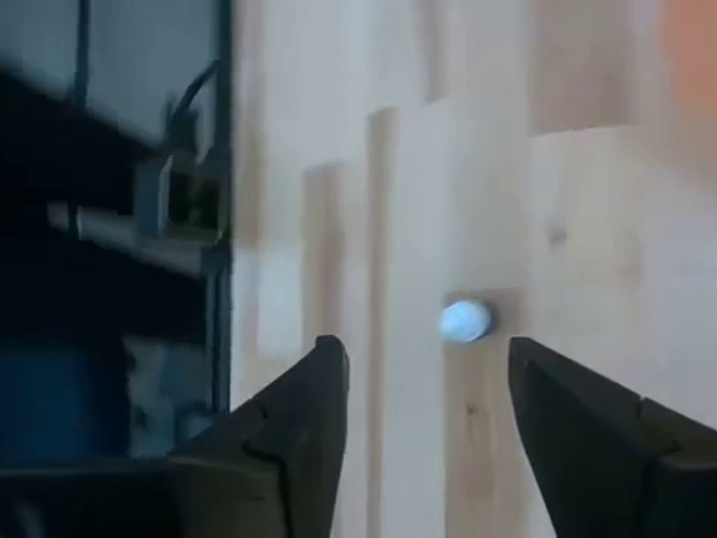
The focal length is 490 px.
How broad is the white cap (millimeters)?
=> That'd be about 21 mm.
